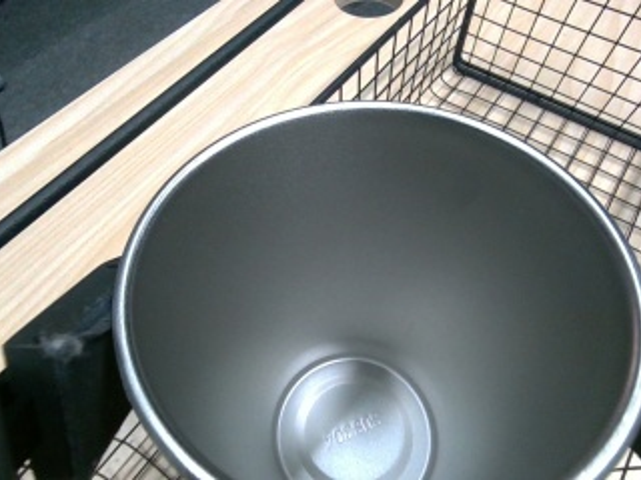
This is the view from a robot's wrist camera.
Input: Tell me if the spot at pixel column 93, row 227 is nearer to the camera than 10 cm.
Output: no
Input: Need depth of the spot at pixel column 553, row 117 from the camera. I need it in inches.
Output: approximately 9.9 in
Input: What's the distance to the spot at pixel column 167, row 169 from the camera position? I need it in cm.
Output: approximately 24.2 cm
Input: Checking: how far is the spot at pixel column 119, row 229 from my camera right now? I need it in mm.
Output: approximately 223 mm
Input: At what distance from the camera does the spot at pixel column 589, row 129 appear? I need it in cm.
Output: approximately 24.5 cm
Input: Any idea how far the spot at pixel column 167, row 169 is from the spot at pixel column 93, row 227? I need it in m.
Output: approximately 0.050 m
